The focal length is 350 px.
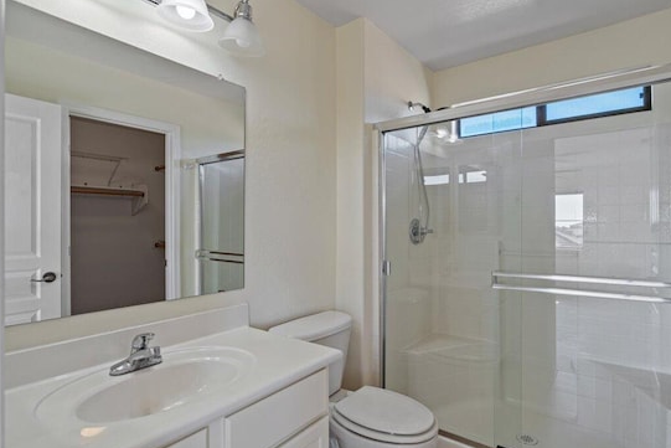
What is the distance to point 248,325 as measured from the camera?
1.60 meters

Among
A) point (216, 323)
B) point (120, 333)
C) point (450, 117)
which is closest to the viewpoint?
point (120, 333)

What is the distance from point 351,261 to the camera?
2053 mm

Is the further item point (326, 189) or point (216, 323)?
point (326, 189)

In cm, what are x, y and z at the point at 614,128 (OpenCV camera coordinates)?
(163, -56, 193)

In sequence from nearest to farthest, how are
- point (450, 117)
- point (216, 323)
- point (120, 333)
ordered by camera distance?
point (120, 333), point (216, 323), point (450, 117)

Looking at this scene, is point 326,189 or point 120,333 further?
point 326,189

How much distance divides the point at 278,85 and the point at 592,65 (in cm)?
189

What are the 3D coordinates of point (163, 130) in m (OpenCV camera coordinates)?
(-0.65, -0.36, 1.39)

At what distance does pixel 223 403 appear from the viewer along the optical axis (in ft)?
2.94

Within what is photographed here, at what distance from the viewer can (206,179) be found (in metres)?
1.51

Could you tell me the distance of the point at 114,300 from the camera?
1.24 meters

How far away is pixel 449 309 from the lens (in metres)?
2.35

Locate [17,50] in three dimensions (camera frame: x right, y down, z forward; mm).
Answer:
(-902, -496, 1066)

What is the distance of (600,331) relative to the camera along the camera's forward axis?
6.48 feet

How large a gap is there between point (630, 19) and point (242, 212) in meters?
2.41

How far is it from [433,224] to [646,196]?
1.15 m

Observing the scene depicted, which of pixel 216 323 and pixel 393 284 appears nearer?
pixel 216 323

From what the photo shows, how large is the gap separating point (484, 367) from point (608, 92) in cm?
164

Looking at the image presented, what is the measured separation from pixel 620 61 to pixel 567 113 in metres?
0.39

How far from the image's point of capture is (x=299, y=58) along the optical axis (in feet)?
6.21

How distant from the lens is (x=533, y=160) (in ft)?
6.76

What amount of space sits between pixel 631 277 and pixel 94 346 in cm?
245
